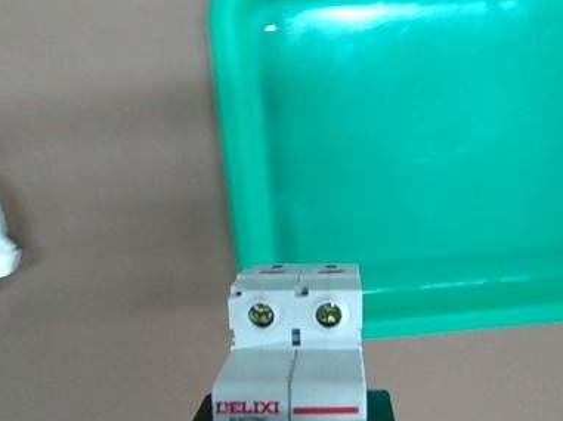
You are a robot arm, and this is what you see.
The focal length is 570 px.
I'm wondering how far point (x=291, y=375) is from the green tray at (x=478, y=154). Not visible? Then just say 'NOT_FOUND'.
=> Around 313 millimetres.
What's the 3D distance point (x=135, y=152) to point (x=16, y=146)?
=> Around 80 millimetres.
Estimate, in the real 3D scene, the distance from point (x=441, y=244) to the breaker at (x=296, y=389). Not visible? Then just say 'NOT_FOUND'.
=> Around 315 millimetres.
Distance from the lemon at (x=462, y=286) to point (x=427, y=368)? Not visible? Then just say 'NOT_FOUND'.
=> NOT_FOUND
